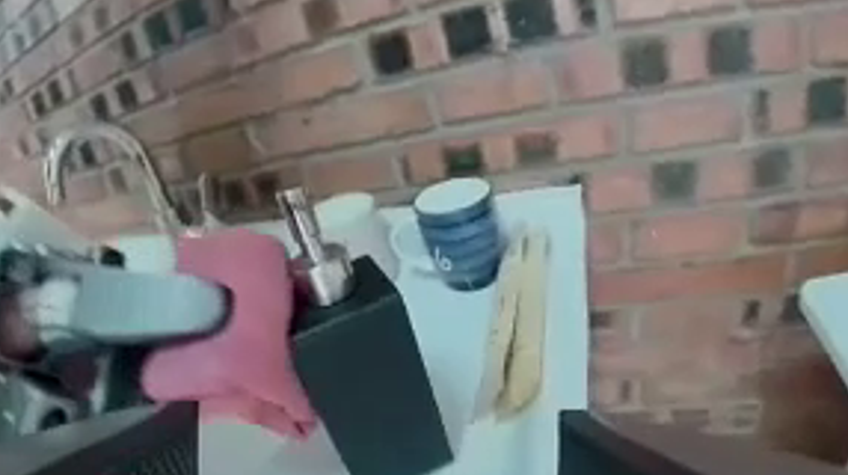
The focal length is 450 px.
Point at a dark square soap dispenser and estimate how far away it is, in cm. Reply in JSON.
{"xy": [375, 381], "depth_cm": 21.9}
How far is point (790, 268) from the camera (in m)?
0.377
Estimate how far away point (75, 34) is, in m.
0.613
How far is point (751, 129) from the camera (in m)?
0.347
